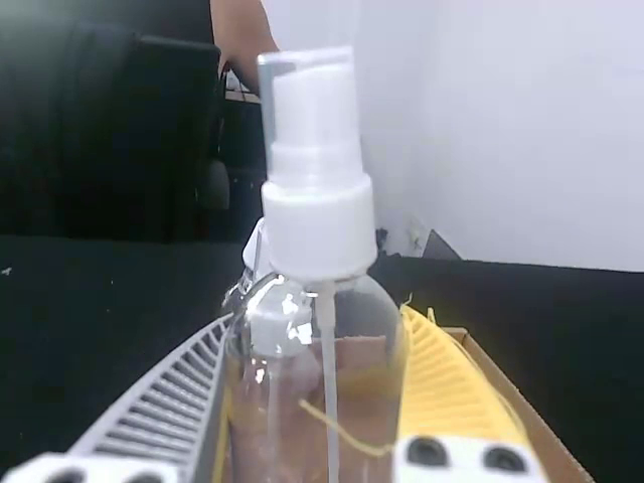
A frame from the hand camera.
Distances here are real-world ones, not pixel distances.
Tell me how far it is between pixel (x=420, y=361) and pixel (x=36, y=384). 9.8 inches
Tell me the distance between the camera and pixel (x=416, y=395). 3.8 inches
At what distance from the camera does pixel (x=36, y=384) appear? 10.4 inches
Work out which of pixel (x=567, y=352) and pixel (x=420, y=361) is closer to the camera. pixel (x=420, y=361)
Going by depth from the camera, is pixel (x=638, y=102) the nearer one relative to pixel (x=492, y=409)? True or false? false
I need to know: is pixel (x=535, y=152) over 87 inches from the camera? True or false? false
